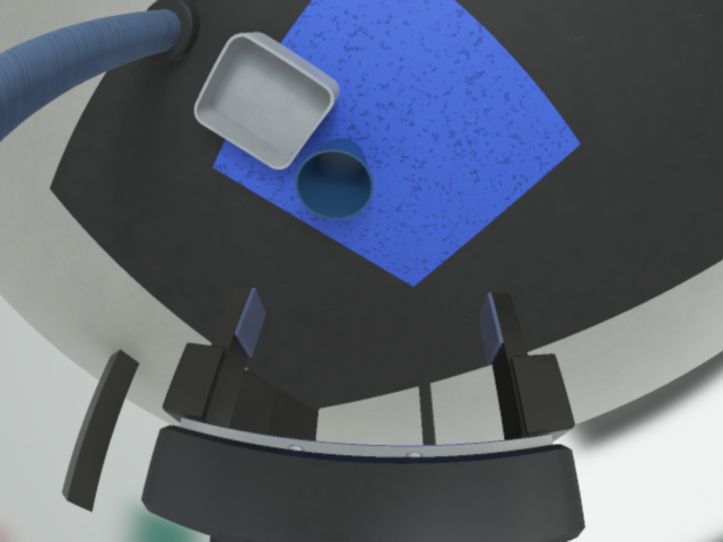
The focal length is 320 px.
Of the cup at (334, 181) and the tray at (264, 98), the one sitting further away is the cup.
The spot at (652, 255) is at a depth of 46 cm.
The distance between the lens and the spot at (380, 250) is 50 cm.
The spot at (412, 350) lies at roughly 69 cm from the camera.
